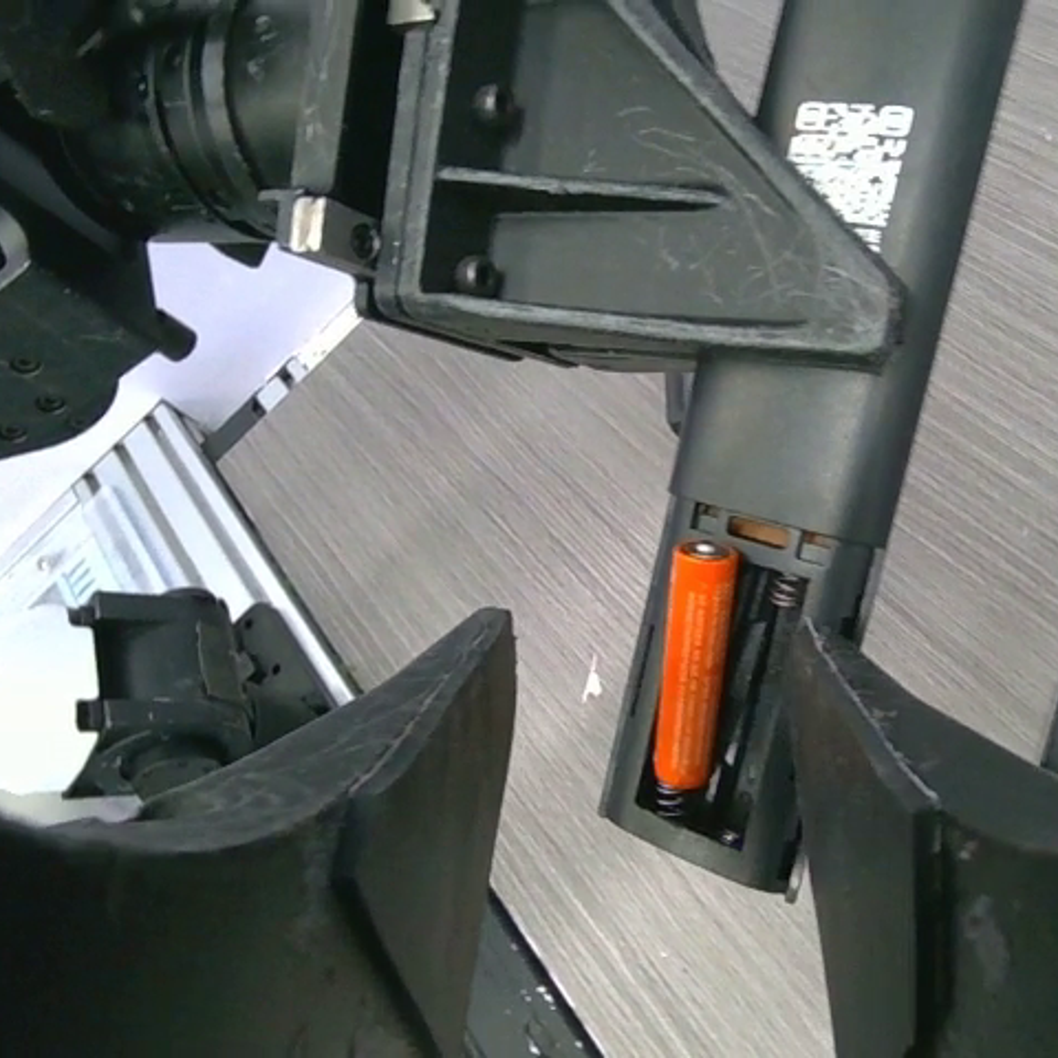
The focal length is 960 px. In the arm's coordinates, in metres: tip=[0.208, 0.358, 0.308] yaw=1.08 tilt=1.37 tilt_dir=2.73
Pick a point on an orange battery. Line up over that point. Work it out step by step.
Orange battery: at (706, 563)
Going straight down, the gripper lands at: (665, 654)
Error right in the picture ≈ 0.010 m
Error up in the picture ≈ 0.010 m
Picture right, in the arm's axes = (cos(yaw), sin(yaw)) = (cos(1.08), sin(1.08)) = (0.471, 0.882)
Picture up, in the arm's axes = (-sin(yaw), cos(yaw)) = (-0.882, 0.471)
Move = error right * picture right + error up * picture up = 0.010 * (0.471, 0.882) + 0.010 * (-0.882, 0.471) = (-0.004, 0.014) m
Target = tip + move = (0.208, 0.358) + (-0.004, 0.014) = (0.204, 0.372) m
Length of the move = sqrt((-0.004)^2 + 0.014^2) = 0.015 m
Lined up before moving (within 0.02 m)? 0.015 < 0.02, so yes
